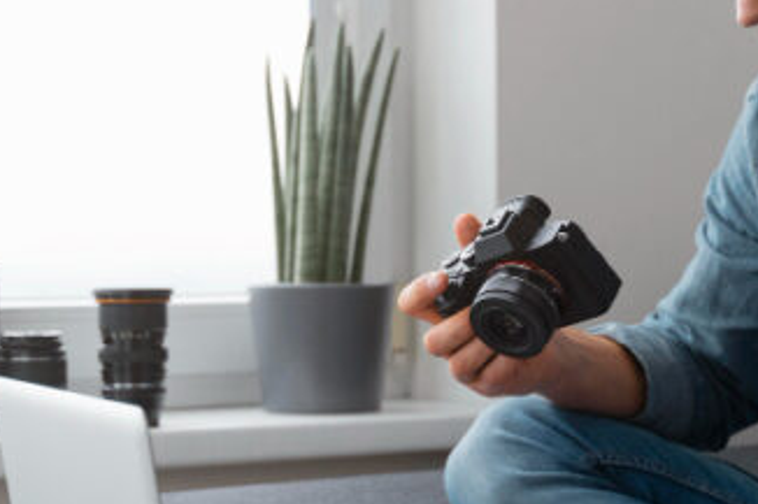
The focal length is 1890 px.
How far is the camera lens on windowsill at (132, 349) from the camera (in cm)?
226.6
